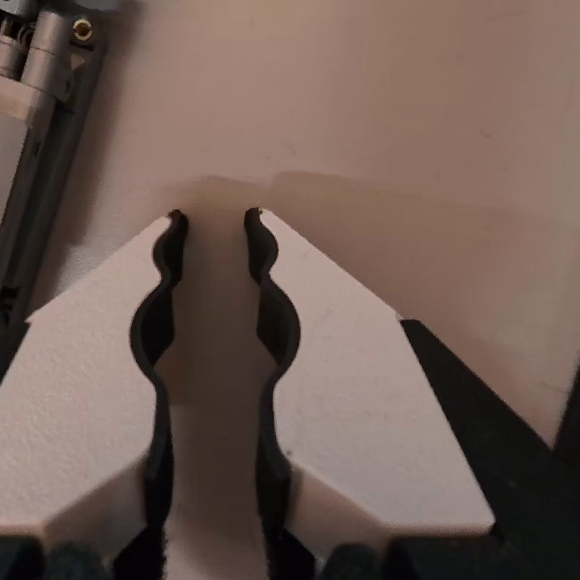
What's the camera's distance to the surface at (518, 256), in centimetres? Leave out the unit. 16.8
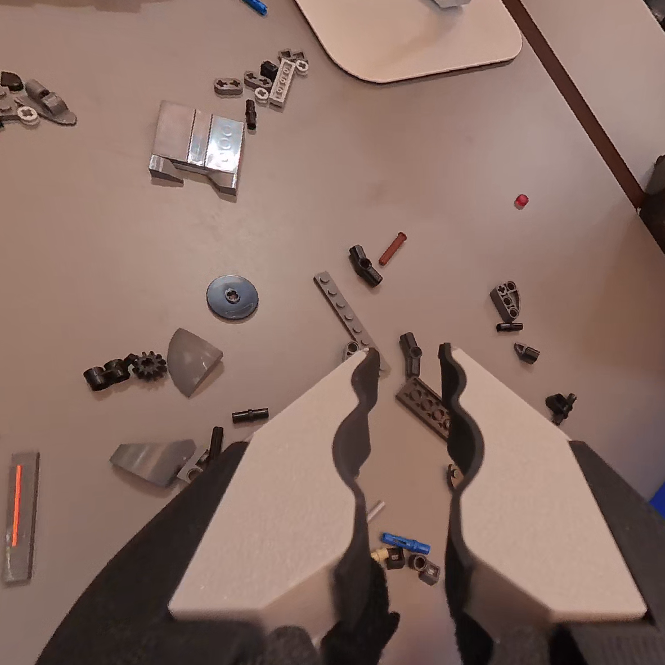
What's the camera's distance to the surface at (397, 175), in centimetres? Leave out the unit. 29.5
